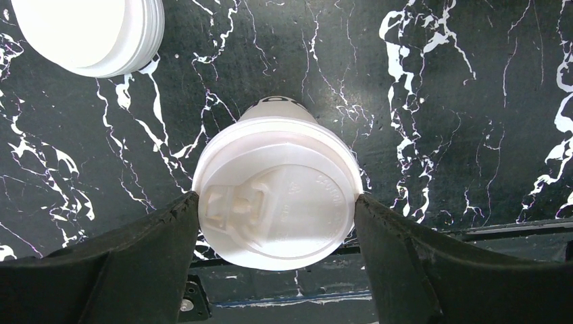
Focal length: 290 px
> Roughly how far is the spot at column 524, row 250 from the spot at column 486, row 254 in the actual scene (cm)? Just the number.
32.8
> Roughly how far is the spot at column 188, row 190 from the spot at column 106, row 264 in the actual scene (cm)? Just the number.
21.5
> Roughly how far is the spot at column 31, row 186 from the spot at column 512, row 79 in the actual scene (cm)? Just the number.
43.7
